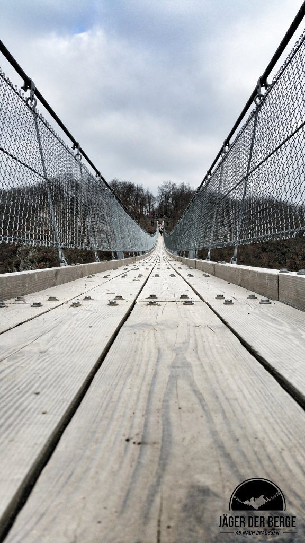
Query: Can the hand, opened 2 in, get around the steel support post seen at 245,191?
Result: yep
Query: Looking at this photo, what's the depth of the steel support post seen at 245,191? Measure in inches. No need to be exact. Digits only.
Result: 87
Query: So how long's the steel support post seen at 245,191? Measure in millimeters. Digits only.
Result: 1050
